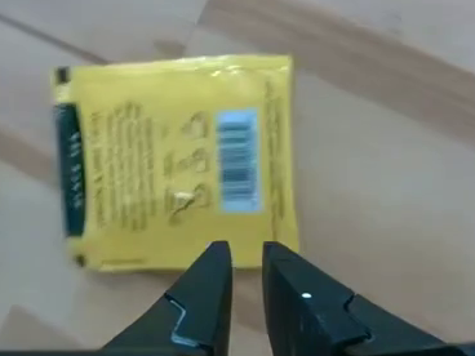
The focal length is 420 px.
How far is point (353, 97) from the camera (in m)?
0.127
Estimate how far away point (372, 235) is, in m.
0.127
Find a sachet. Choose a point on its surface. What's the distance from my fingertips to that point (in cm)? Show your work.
Where the fingertips would meet: at (253, 263), depth ≈ 10.9 cm
Sachet: at (173, 160), depth ≈ 13.0 cm
Forward = object depth - fingertip depth = 13.0 - 10.9 = 2.1 cm
Right of the fingertips ≈ -2.3 cm
Down from the fingertips ≈ -2.8 cm
Distance = √(forward² + right² + down²) = √(2.1² + (-2.3)² + (-2.8)²) = 4.2 cm
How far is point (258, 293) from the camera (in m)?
0.133
